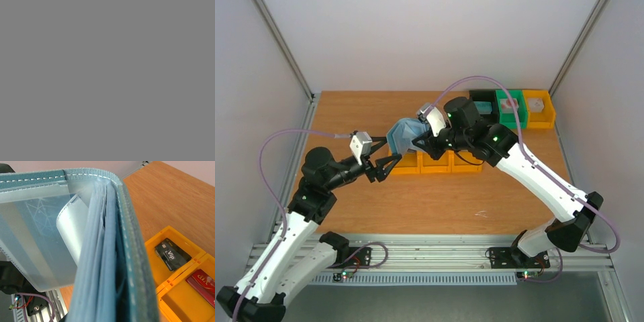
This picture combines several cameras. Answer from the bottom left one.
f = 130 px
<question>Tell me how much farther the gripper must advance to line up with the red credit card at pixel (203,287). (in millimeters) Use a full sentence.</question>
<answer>The axial distance from the jaws to the red credit card at pixel (203,287) is 189 millimeters.</answer>
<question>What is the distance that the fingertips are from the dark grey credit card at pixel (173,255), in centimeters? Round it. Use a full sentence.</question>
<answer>From the fingertips, the distance to the dark grey credit card at pixel (173,255) comes to 35 centimeters.</answer>
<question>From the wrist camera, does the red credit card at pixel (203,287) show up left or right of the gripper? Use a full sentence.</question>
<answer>To grasp the red credit card at pixel (203,287), the jaws have to slide right.</answer>
